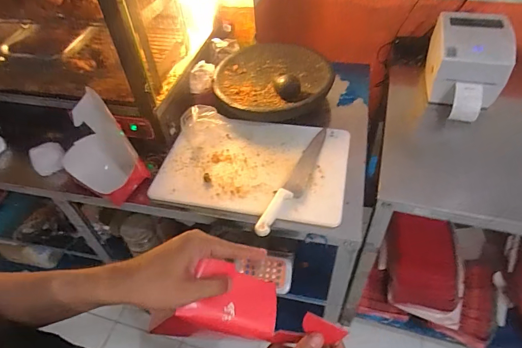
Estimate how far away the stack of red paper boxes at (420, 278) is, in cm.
131.5
